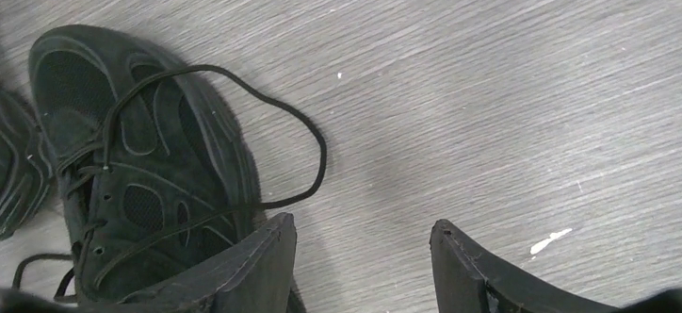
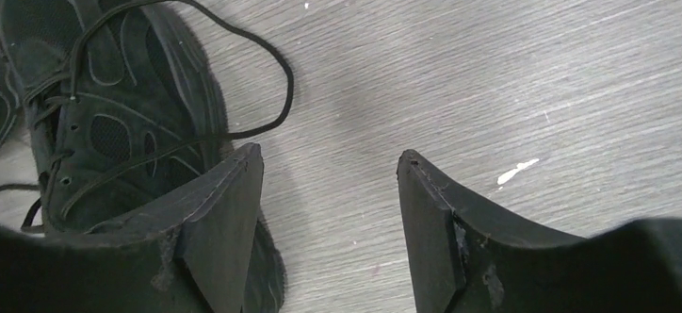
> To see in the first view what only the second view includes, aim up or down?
down
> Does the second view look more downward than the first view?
yes
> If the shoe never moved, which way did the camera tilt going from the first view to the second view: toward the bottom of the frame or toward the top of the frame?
toward the bottom of the frame
